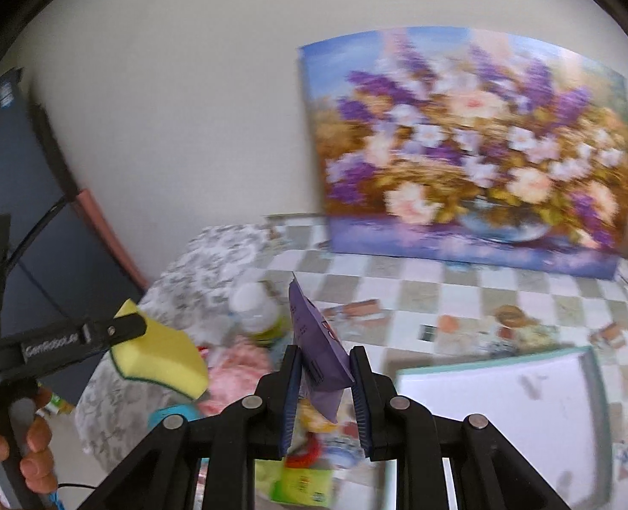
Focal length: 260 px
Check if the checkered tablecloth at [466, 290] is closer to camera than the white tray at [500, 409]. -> no
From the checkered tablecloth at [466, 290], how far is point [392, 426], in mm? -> 360 mm or so.
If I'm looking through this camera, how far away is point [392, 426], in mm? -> It's about 62 mm away.
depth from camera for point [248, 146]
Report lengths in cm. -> Point [248, 146] sits about 56.7 cm away.
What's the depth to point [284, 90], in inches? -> Somewhere near 17.6 in.
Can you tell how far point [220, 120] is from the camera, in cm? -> It's about 54.4 cm away.
